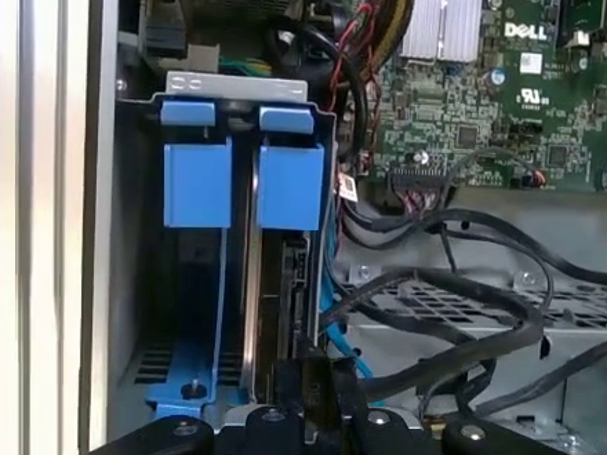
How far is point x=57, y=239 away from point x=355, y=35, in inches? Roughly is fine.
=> 8
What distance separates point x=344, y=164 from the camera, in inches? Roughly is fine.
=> 12
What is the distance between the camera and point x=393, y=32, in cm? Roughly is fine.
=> 25
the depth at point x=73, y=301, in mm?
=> 306
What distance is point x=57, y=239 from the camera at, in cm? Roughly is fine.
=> 30
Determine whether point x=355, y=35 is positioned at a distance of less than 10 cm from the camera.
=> No.
